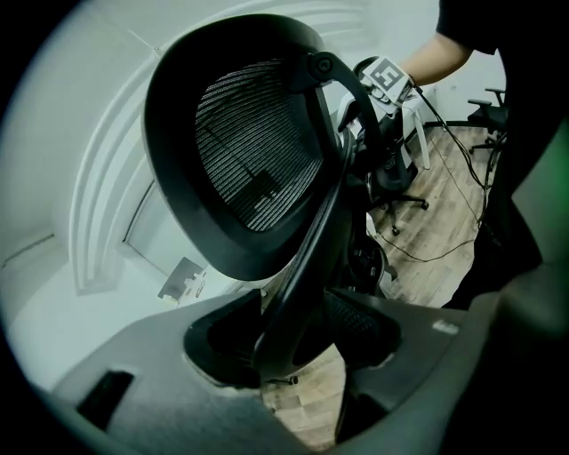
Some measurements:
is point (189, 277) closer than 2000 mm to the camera yes
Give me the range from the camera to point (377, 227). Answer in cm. 109.3
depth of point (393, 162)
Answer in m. 0.697
